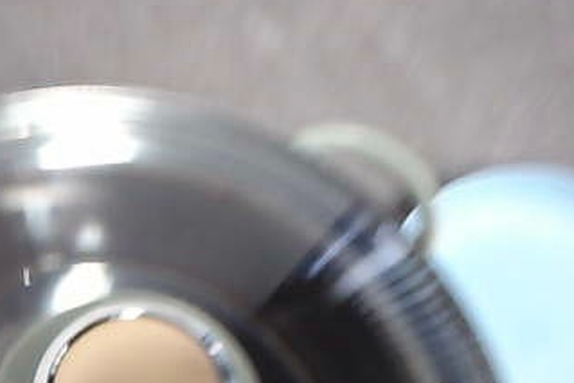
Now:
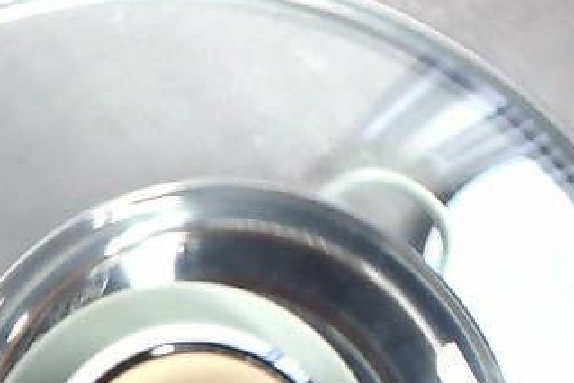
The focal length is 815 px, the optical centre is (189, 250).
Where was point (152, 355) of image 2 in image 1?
moved
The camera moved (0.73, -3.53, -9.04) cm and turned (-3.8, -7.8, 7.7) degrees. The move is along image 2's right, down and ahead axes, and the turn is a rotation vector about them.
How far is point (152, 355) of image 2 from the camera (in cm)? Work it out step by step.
In image 1: it moved, so can't triangulate
Depth ≈ 10.8 cm
